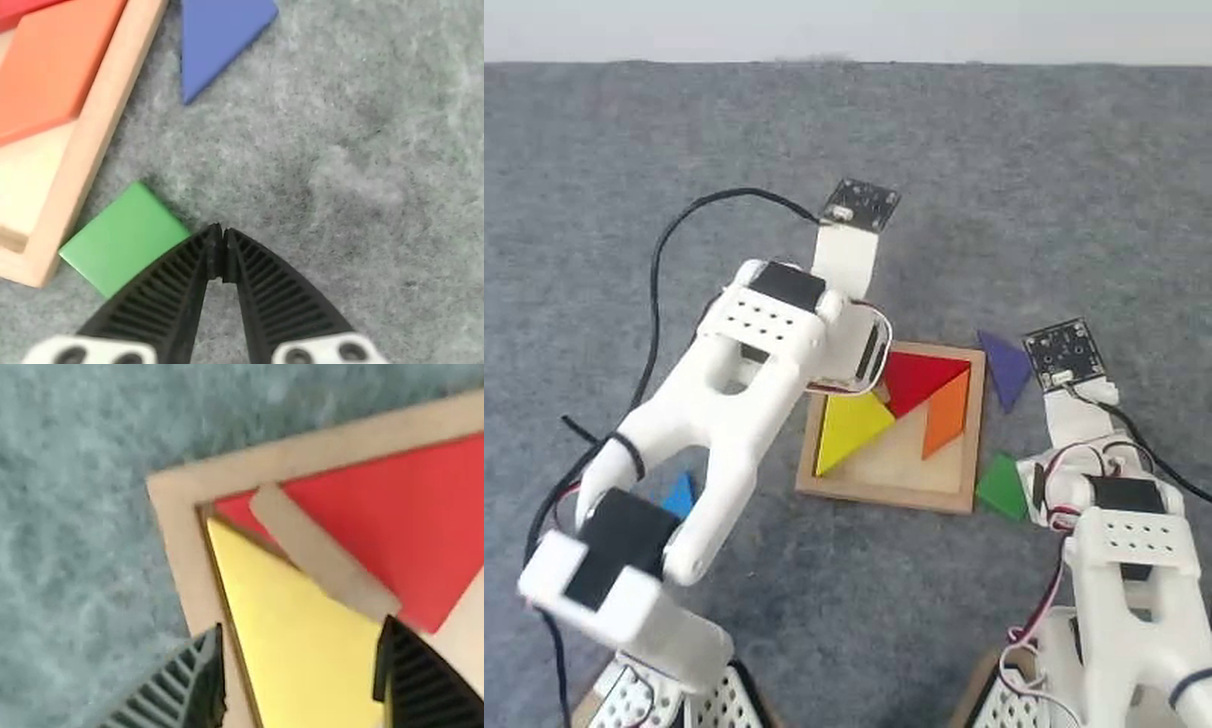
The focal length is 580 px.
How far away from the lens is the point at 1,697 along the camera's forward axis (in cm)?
15.3

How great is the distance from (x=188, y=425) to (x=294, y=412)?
0.025 metres

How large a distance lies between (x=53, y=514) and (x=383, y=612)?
8.2 centimetres

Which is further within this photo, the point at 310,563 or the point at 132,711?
the point at 310,563

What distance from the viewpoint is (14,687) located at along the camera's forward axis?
0.152 meters

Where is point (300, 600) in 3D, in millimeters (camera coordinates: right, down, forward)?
(14, 13, 135)

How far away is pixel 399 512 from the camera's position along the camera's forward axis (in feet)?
0.427

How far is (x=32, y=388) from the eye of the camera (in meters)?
0.135

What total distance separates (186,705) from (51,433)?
7.5 centimetres

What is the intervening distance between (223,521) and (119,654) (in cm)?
4.5

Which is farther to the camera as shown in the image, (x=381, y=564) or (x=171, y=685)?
(x=381, y=564)

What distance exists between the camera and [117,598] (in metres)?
0.145

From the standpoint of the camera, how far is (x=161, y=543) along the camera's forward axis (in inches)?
5.59

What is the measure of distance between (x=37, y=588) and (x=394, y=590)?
8.7 cm

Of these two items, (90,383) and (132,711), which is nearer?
(132,711)

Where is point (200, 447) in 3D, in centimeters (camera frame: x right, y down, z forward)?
(-1.0, -2.3, 13.7)

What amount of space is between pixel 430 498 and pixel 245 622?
5.2 centimetres

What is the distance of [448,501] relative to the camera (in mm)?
129

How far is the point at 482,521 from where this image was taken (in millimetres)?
130

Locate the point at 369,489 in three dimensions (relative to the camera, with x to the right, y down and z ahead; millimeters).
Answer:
(29, -13, 129)

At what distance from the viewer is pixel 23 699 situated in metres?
0.153
